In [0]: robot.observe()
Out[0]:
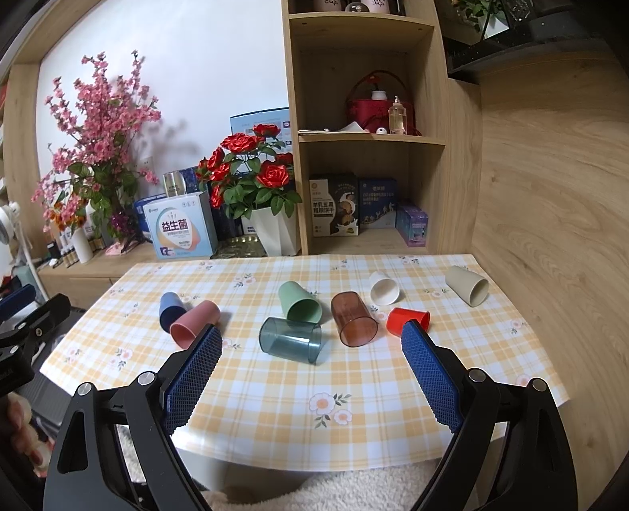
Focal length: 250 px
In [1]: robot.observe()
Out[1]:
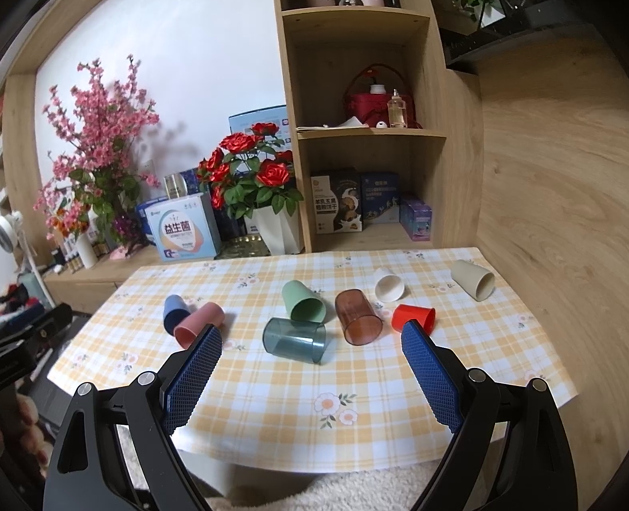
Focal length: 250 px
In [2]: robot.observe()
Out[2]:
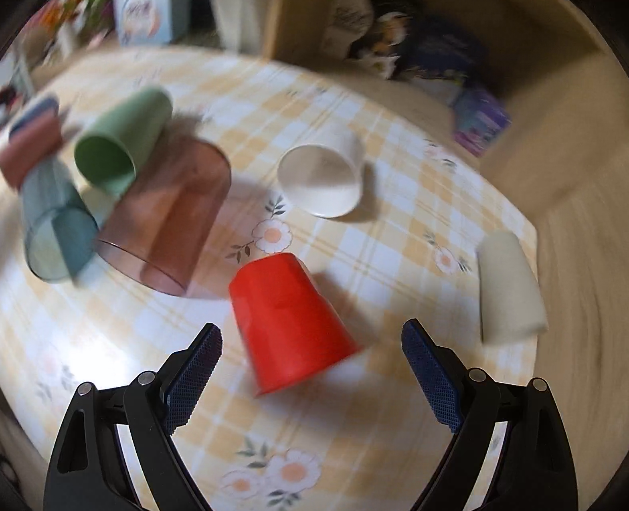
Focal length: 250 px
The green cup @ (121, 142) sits 12.4 centimeters from the camera.
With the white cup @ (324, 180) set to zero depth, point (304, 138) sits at 5.5 centimeters.
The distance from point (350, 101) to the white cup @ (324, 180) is 19.7 centimeters.
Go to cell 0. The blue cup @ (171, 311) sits 45.6 centimeters from the camera.
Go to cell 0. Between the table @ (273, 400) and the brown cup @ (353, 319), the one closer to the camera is the table.
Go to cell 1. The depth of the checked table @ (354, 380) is 34.8 centimeters.
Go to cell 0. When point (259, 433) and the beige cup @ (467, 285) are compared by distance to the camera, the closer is point (259, 433).
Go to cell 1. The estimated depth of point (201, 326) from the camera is 40.8 centimeters.
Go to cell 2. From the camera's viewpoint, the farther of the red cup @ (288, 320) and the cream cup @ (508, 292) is the cream cup.
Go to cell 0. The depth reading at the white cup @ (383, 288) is 52.3 centimeters.
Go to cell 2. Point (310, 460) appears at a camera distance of 12.5 centimeters.
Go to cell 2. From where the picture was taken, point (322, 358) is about 10.3 centimeters away.
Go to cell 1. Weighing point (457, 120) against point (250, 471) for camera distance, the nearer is point (250, 471).
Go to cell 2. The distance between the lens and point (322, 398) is 14.7 centimeters.
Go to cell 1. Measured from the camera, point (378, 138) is 87.1 centimeters away.
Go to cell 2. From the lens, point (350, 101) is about 29.7 centimeters away.
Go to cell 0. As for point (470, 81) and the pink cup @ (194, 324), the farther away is point (470, 81).
